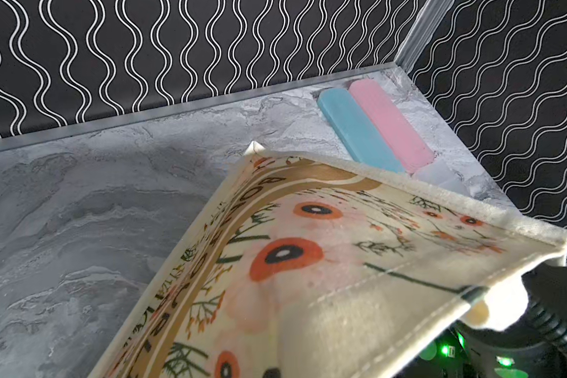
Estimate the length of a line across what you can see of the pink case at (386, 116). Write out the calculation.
Real size ≈ 21.2 cm
Edges: (361, 80), (423, 167)
Size in pixels = √((423 - 361)² + (167 - 80)²) = 107 px
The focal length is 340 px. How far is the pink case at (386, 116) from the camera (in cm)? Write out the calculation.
Depth = focal length × real size / size in pixels = 340 × 21.2 / 107 = 67.4 cm
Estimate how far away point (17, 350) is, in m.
0.353
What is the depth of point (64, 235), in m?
0.421
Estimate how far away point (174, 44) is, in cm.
50.3
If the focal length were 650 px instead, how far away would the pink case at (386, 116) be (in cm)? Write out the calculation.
Depth = focal length × real size / size in pixels = 650 × 21.2 / 107 = 128.8 cm
